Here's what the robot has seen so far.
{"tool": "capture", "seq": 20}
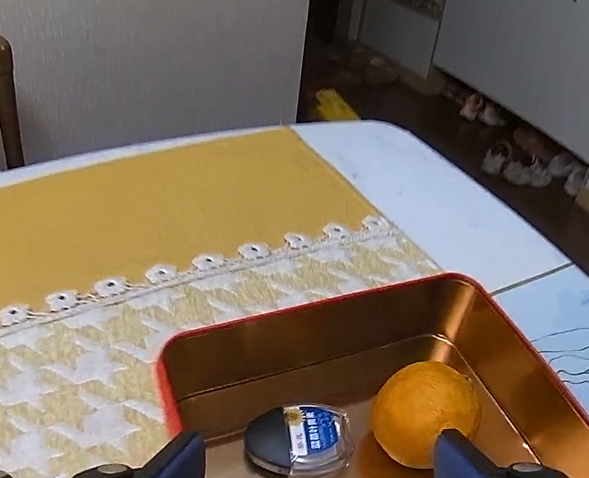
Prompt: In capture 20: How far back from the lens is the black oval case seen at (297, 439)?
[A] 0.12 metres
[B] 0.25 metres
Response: B

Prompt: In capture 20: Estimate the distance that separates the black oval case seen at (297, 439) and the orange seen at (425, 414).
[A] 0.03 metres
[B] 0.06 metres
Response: B

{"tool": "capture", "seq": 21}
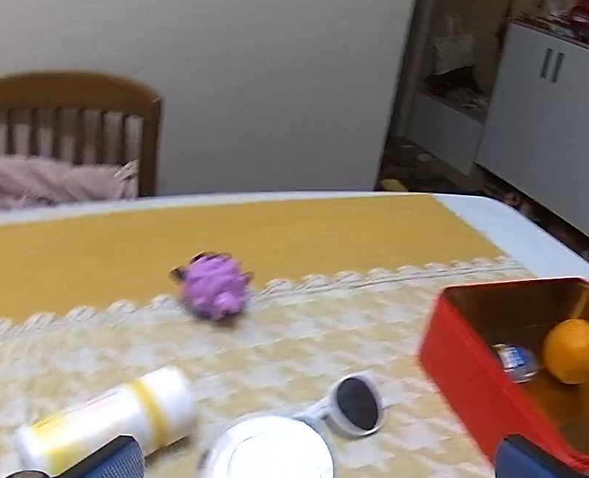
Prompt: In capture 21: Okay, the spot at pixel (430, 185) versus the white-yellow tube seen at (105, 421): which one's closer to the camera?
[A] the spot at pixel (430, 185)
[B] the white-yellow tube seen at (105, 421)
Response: B

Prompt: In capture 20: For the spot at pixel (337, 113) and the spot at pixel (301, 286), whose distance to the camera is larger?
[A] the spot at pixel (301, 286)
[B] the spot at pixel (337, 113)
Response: B

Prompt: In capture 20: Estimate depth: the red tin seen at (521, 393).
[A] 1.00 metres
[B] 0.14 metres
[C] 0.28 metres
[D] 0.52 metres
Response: C

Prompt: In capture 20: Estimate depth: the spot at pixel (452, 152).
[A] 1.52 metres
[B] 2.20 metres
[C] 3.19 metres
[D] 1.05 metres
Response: B

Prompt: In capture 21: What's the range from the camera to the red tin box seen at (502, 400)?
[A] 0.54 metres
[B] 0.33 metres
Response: B

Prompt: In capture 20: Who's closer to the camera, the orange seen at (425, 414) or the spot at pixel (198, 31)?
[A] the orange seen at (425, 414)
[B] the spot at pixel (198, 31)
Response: A

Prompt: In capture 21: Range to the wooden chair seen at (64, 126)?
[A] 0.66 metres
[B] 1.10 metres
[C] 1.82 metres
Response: B

